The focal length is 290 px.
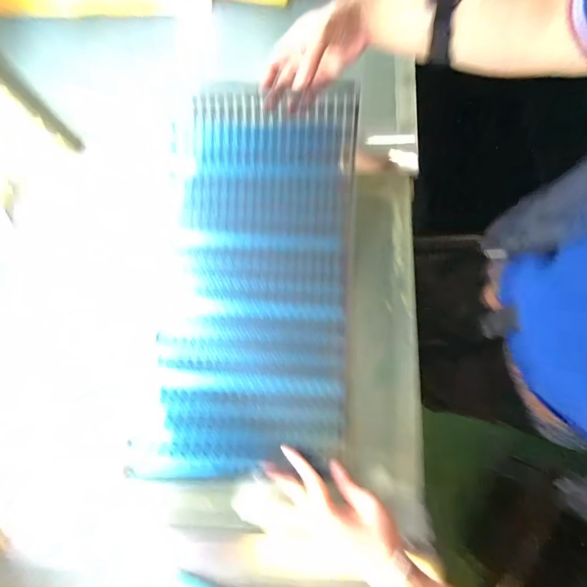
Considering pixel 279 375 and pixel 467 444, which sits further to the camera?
pixel 467 444

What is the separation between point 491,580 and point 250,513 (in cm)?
96.6

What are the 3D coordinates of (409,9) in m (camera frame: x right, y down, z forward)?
(0.127, -0.310, 0.321)

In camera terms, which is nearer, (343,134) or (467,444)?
(343,134)

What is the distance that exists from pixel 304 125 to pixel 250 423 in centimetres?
38.0

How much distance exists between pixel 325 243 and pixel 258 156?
0.147m

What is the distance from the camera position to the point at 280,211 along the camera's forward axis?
0.398 metres

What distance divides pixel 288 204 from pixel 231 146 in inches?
4.27

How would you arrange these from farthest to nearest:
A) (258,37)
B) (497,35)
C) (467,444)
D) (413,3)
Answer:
(467,444), (258,37), (413,3), (497,35)

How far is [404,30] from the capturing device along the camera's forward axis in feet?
1.097

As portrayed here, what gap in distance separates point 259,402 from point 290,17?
64.1 cm

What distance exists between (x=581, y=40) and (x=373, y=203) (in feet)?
0.742

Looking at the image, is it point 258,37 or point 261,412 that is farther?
point 258,37

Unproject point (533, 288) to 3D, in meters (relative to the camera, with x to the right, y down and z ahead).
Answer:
(0.212, -0.005, 0.260)

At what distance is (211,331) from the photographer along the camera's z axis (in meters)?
0.382

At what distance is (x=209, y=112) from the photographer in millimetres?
401

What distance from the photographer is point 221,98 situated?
393mm

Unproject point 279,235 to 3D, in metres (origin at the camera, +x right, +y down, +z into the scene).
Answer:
(-0.018, -0.078, 0.398)

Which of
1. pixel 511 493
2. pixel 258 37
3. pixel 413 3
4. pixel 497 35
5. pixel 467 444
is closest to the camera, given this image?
pixel 497 35

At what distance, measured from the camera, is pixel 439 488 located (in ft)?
3.444

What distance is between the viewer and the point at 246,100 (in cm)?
38.8

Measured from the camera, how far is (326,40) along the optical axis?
34.0 cm

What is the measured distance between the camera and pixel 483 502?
100.3cm
